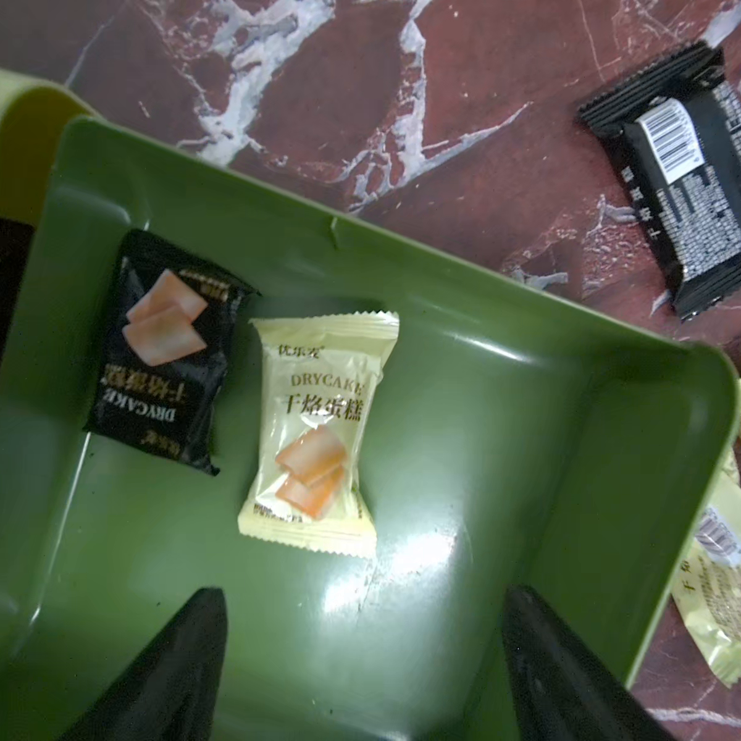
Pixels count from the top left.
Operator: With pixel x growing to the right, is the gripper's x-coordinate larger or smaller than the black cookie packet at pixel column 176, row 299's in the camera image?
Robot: Larger.
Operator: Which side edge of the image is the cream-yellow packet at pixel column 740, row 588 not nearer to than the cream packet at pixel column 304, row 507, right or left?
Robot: Left.
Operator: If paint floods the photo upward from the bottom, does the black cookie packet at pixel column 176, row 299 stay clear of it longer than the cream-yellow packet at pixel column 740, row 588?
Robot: Yes.
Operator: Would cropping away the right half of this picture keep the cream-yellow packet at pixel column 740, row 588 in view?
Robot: No.
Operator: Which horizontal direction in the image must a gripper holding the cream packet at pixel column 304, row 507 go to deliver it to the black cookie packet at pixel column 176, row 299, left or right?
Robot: Left.
